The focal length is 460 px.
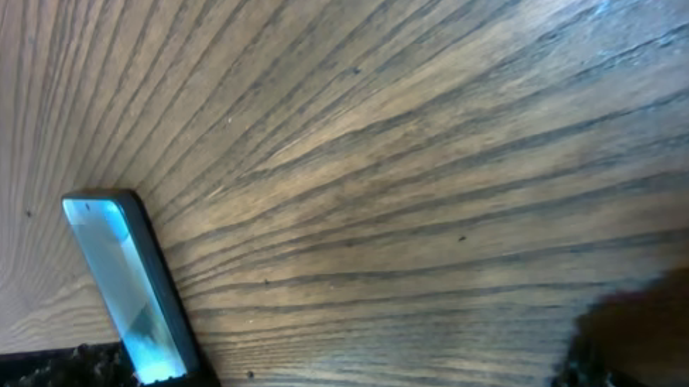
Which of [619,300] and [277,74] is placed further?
[277,74]

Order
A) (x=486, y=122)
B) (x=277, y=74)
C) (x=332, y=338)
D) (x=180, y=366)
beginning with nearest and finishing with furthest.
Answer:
(x=486, y=122)
(x=277, y=74)
(x=332, y=338)
(x=180, y=366)

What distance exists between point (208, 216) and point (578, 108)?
0.12 m

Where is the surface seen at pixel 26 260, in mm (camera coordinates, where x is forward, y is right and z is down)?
(362, -256, 54)

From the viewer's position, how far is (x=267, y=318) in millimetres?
164

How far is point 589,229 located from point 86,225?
21.9 cm

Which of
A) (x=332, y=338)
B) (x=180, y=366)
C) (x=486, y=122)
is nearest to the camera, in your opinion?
(x=486, y=122)

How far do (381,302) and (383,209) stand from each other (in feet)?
0.09

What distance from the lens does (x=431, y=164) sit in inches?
3.92

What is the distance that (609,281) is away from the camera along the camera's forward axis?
0.278ft

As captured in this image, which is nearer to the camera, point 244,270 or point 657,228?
point 657,228

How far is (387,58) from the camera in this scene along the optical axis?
97mm

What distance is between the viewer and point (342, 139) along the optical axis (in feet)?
0.37

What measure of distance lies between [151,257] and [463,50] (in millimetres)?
163

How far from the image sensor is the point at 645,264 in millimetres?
80

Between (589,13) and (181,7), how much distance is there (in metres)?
0.11

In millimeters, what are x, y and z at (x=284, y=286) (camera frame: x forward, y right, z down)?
(150, -20, 30)

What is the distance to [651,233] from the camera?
78 millimetres

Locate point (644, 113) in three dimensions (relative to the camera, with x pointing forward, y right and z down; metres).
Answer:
(0.072, 0.047, -0.013)

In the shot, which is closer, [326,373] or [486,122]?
[486,122]

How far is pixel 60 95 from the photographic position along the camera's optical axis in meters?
0.21

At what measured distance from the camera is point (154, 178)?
178 millimetres
